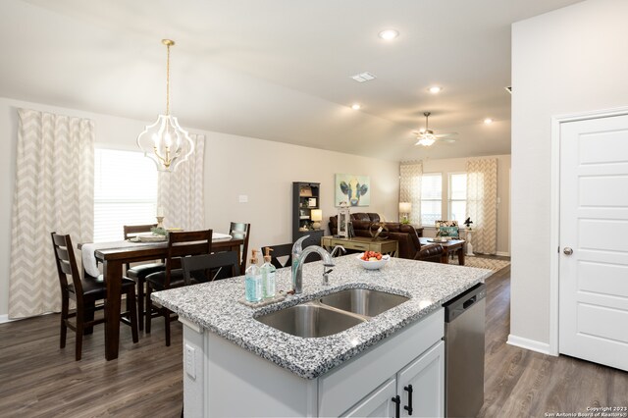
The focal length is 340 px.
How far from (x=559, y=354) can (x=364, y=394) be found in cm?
272

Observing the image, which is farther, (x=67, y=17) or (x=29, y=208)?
(x=29, y=208)

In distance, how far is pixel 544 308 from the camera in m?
3.03

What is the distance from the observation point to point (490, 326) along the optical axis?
12.1 feet

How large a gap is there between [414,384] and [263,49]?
11.4 ft

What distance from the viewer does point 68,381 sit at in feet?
8.32

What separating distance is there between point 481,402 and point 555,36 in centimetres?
298

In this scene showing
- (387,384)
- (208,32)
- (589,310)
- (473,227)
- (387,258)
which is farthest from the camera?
(473,227)

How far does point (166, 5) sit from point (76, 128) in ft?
7.36

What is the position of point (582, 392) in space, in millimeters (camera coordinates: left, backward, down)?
(-1866, -2387, 1279)

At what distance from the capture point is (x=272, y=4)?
2.84m

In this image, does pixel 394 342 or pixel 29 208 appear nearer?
pixel 394 342

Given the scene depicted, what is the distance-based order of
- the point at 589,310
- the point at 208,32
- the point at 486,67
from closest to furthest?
the point at 589,310, the point at 208,32, the point at 486,67

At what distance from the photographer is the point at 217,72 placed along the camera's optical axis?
14.1 ft

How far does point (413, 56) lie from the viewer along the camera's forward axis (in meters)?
3.88

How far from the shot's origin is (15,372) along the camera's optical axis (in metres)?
2.67

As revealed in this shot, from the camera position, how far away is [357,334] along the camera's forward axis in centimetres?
117

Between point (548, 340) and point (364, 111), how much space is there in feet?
15.1

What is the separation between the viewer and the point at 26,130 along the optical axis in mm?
3820

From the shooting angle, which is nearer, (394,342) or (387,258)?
(394,342)

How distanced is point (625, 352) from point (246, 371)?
305cm

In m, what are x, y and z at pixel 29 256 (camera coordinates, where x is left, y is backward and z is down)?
(3.21, -3.88, 0.54)

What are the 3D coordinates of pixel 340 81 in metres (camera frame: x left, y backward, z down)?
(-0.37, -4.72, -1.75)
